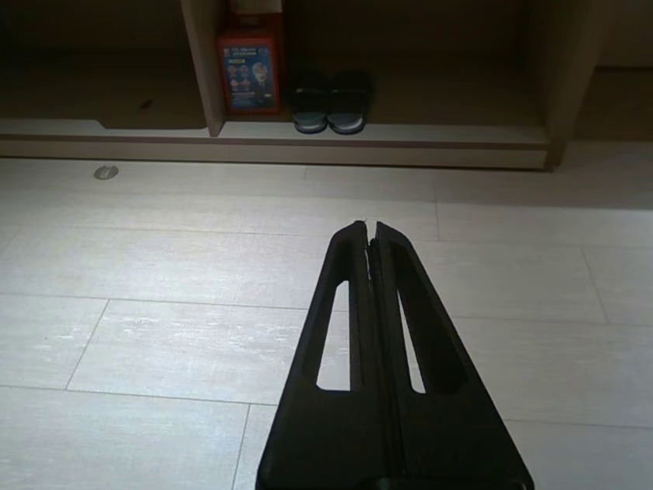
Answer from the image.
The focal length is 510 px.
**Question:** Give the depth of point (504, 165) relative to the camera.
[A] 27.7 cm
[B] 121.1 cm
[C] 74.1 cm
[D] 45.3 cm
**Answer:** B

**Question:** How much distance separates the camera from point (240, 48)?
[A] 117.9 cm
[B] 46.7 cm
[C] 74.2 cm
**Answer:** A

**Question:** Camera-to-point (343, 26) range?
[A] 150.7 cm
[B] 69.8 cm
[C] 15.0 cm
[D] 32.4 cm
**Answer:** A

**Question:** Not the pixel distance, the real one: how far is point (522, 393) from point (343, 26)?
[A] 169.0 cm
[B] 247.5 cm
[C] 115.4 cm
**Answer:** C

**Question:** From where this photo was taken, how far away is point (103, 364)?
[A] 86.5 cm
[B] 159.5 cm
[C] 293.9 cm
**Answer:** A

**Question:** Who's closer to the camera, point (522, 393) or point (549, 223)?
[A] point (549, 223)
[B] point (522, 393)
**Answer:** B

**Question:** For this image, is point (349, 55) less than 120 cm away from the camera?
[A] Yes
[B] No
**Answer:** B

